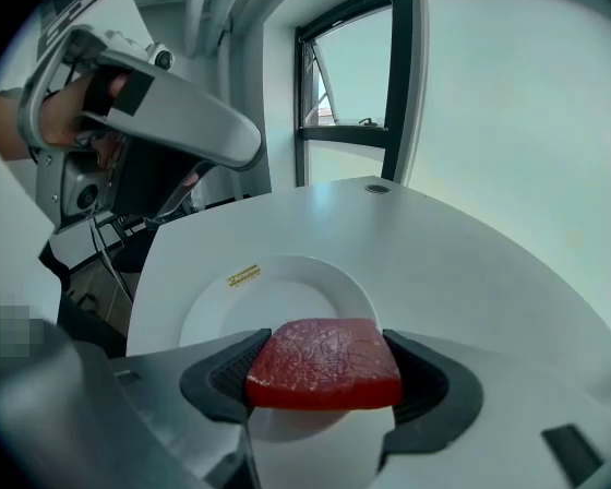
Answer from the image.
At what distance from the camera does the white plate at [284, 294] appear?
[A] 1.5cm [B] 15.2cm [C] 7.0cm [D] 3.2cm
B
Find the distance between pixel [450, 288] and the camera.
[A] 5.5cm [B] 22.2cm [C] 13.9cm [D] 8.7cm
C
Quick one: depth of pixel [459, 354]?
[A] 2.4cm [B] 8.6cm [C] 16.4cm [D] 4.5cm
B
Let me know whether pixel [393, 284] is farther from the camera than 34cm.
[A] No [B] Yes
A
